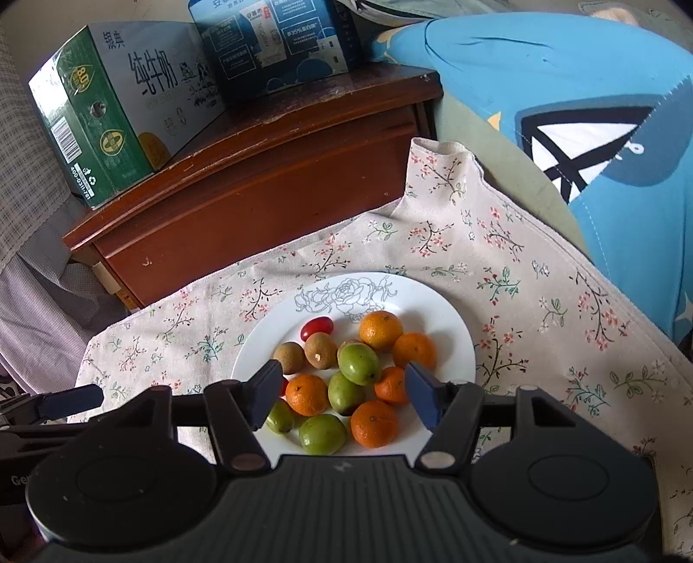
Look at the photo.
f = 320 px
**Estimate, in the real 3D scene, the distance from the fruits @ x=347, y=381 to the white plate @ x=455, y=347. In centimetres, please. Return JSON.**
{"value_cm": 8.7}

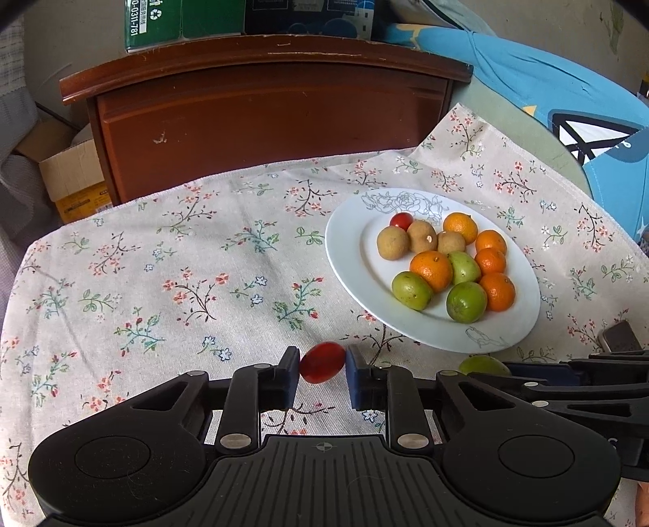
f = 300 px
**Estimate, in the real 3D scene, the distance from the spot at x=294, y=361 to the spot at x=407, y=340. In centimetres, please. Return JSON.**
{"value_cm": 9.9}

